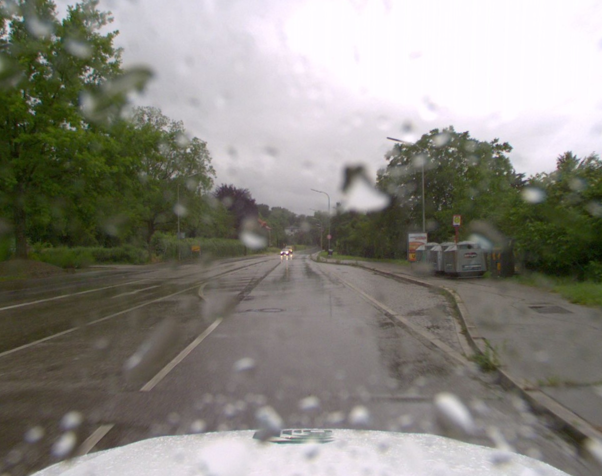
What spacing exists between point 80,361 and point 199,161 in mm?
67455

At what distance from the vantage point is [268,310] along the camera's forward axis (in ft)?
38.8

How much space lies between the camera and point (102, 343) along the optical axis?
25.2 ft

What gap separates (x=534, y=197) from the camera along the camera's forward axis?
1913cm

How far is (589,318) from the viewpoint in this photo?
9.18 metres

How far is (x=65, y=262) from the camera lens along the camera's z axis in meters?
32.7

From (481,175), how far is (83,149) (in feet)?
82.8

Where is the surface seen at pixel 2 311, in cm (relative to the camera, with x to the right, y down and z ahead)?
(-727, 178, 1155)

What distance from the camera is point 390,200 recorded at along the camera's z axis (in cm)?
4557

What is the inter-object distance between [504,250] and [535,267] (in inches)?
56.0

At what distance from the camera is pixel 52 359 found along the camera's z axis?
259 inches

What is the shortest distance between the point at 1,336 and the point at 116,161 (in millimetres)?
17271

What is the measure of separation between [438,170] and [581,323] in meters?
36.8

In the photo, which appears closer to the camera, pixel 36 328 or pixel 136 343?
pixel 136 343

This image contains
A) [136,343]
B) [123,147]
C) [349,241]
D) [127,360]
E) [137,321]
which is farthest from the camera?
[349,241]

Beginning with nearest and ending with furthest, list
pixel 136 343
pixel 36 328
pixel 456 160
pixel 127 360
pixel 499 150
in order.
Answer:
pixel 127 360 < pixel 136 343 < pixel 36 328 < pixel 499 150 < pixel 456 160

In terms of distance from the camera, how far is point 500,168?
41579 millimetres

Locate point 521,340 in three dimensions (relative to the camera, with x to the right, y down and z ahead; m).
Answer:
(3.25, 1.51, 7.27)

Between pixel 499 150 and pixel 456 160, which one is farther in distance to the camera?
pixel 456 160

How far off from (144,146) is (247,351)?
22512 mm

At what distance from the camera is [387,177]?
47463 mm

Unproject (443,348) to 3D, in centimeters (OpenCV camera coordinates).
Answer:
(215, 166, 739)
